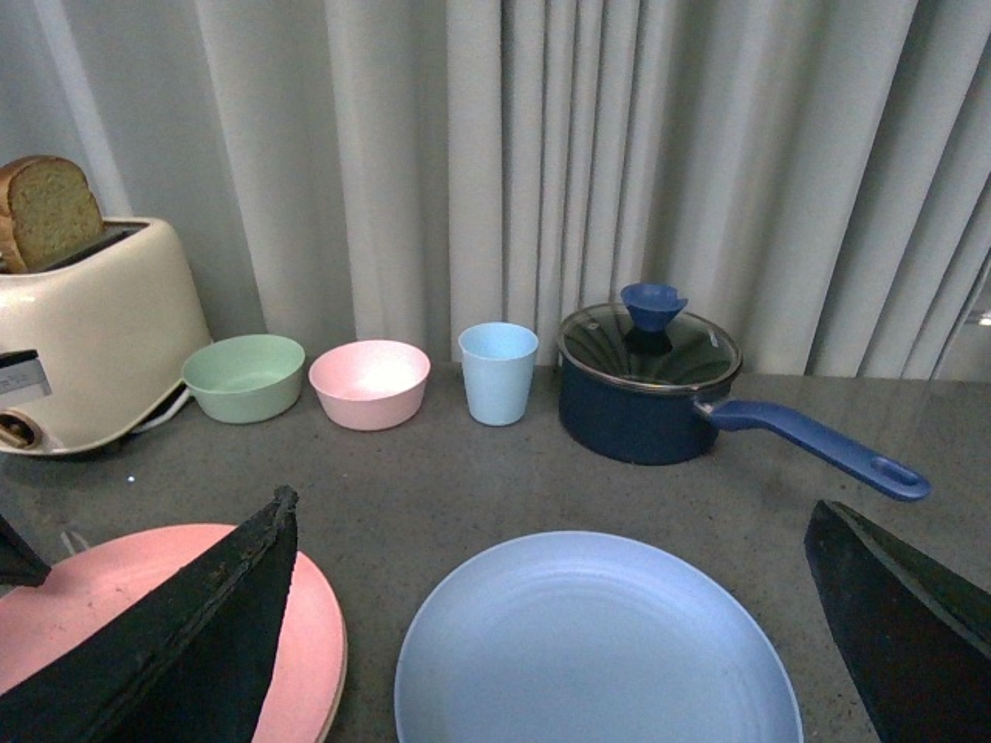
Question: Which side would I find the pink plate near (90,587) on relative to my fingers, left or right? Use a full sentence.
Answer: Relative to the end effector, the pink plate near (90,587) falls on the left.

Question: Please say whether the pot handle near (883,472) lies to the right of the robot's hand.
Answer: yes

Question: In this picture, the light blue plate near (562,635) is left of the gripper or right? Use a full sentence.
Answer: To reach the light blue plate near (562,635), the hand has to go right.

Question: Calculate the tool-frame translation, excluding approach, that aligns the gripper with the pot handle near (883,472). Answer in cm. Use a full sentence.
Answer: To center the pot handle near (883,472) on the tool axis, the gripper moves 25.0 cm right and 18.9 cm down.

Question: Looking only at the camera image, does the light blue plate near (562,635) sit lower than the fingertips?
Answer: Yes.

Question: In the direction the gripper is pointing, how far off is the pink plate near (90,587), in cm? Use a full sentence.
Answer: In the gripper's forward direction, the gap from the tips to the pink plate near (90,587) measures 19.8 cm.

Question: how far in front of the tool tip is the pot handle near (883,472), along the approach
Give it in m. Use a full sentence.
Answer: The pot handle near (883,472) lies ahead of the gripper tips, along the gripper axis, by 0.247 m.

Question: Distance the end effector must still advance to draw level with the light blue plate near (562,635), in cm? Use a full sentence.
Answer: Along the tool axis, the light blue plate near (562,635) sits beyond the tool tip by 18.2 cm.

